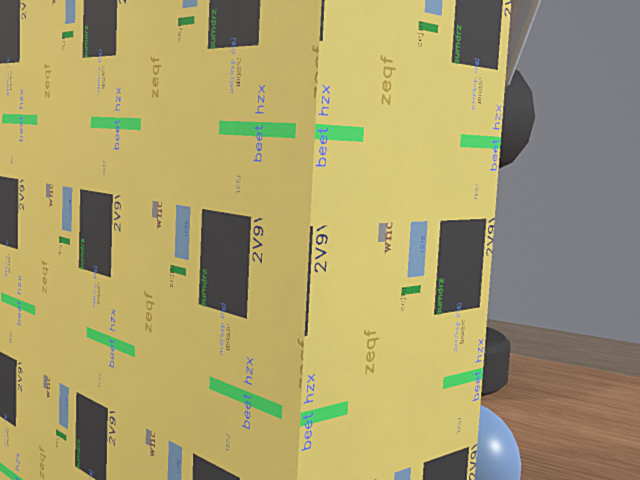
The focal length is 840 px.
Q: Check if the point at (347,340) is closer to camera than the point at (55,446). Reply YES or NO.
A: YES.
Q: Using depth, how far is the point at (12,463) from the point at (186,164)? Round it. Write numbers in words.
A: Twelve centimetres.
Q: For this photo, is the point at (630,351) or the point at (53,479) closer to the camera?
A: The point at (53,479).
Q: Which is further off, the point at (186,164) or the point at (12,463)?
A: The point at (12,463).
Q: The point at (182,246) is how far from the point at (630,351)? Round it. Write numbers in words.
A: Four hundred sixty-four centimetres.
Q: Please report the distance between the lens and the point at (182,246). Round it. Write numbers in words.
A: Eighteen centimetres.
